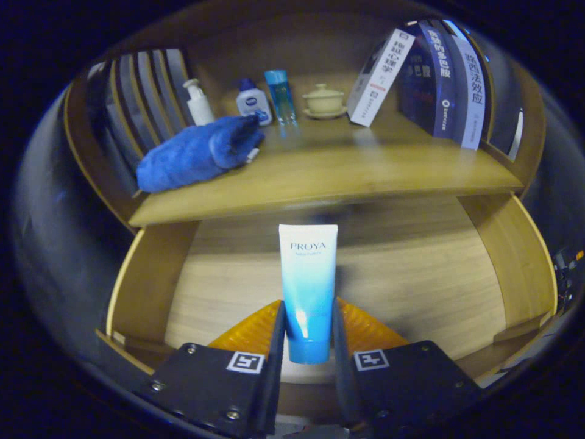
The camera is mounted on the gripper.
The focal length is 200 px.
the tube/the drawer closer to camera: the tube
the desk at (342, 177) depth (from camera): 19cm
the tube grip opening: 3cm
